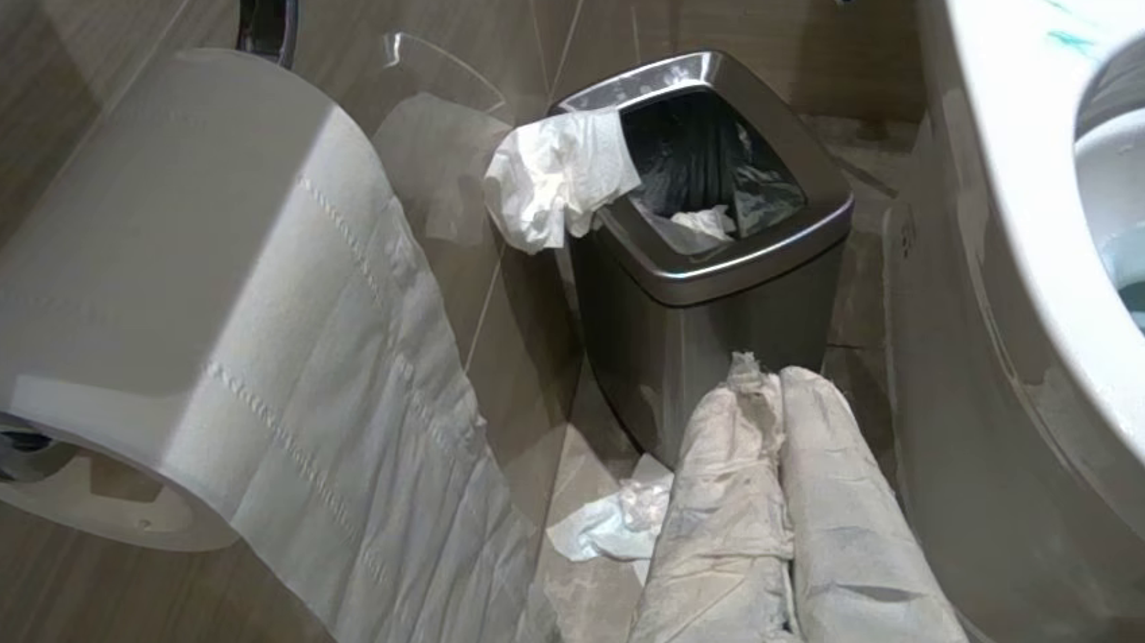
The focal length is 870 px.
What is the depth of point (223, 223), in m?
0.19
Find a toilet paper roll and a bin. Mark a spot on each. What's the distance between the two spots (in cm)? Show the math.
Toilet paper roll: at (201, 321), depth ≈ 18.0 cm
Bin: at (692, 298), depth ≈ 62.4 cm
Difference in the image plane ≈ 13.4 cm
Depth difference = 62.4 − 18.0 = 44.4 cm
Total distance = √(difference in the image plane² + depth difference²) = √(13.4² + 44.4²) = 46.4 cm
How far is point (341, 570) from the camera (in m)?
0.23
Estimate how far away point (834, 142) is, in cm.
117.1
